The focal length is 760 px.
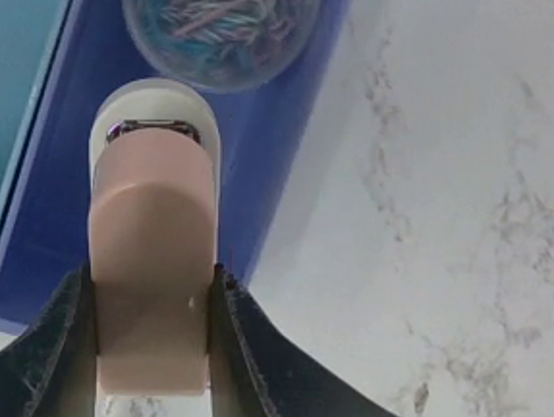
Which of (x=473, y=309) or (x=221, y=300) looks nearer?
(x=221, y=300)

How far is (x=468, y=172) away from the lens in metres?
0.307

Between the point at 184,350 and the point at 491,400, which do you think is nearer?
the point at 184,350

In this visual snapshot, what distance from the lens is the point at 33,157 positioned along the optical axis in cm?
20.8

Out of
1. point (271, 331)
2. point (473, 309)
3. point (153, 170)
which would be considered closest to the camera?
point (271, 331)

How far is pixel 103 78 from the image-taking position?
271mm

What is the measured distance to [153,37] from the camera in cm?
22.8

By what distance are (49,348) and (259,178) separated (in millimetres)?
147

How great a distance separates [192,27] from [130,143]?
0.103 metres

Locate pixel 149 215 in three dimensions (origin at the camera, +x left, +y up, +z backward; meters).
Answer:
(0.023, -0.001, -0.132)

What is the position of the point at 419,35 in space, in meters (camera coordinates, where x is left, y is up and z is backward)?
(-0.053, 0.065, -0.293)

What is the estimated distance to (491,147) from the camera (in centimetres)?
30.6

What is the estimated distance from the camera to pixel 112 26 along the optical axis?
26.9 centimetres

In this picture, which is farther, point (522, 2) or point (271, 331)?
point (522, 2)

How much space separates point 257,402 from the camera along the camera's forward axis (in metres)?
0.084

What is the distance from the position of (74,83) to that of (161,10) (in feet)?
0.183

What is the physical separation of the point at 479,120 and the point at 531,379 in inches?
4.35

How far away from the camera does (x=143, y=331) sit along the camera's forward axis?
13.7cm

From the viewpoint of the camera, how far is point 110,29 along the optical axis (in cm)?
26.9

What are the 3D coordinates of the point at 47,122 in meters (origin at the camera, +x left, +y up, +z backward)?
(0.067, 0.025, -0.212)

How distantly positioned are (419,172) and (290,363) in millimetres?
215

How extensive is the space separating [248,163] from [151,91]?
0.312 feet

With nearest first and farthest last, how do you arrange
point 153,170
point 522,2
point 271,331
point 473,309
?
point 271,331 < point 153,170 < point 522,2 < point 473,309
